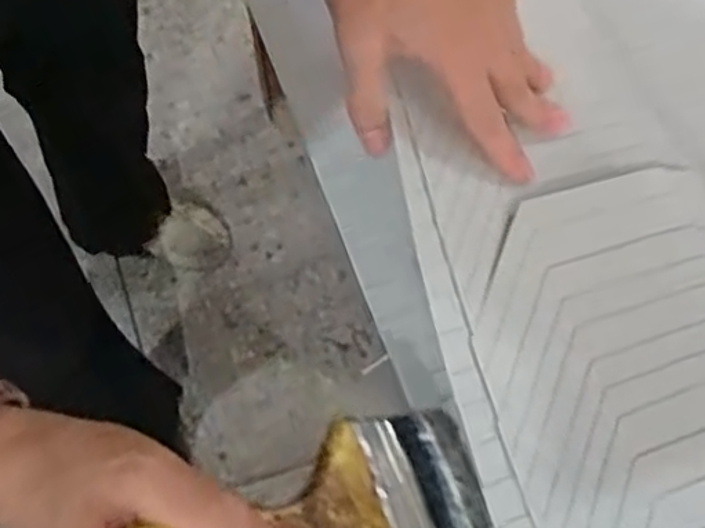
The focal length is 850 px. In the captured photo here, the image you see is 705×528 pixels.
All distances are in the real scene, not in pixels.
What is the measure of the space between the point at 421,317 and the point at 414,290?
0.015 metres

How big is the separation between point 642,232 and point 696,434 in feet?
0.337

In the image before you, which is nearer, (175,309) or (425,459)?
(425,459)

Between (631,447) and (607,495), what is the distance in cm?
2.5

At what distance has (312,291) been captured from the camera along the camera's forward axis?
1234 millimetres

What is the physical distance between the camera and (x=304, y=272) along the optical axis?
124.2 centimetres

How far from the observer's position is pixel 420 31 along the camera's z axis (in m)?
0.374

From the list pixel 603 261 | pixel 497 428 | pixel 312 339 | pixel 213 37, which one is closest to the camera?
pixel 497 428

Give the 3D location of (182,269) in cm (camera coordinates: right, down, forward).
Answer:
(-24.9, 0.7, 123.2)

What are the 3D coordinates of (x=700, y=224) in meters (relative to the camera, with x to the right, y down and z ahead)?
(0.178, -0.021, 0.447)

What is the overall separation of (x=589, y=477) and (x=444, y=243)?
118 millimetres

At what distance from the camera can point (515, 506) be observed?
0.365 m

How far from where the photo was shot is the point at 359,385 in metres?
1.185

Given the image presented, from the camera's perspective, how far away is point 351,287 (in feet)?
4.045

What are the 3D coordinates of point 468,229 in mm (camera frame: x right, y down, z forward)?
(54, -17, 403)

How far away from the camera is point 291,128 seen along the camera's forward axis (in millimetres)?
1336

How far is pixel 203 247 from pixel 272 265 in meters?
0.106

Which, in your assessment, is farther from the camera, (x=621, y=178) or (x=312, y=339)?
(x=312, y=339)

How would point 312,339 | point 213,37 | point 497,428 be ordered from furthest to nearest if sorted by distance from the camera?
1. point 213,37
2. point 312,339
3. point 497,428

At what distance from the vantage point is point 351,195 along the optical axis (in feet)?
1.503

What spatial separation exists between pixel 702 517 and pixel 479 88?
21.4 centimetres

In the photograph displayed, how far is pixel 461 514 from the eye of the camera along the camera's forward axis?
1.204 ft

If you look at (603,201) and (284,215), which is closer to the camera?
(603,201)
